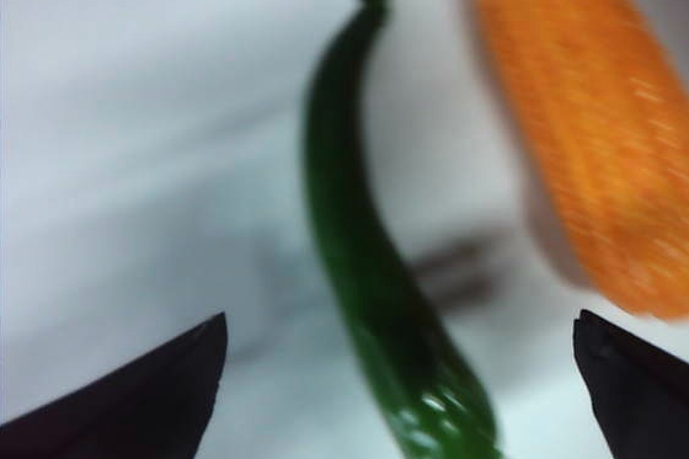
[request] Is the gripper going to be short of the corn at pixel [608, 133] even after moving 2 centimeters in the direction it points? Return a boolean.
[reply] True
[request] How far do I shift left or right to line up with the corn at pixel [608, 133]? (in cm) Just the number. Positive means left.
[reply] -5.7
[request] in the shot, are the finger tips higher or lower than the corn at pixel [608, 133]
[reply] Lower
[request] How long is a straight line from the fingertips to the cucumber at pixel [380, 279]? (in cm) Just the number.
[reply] 2.7
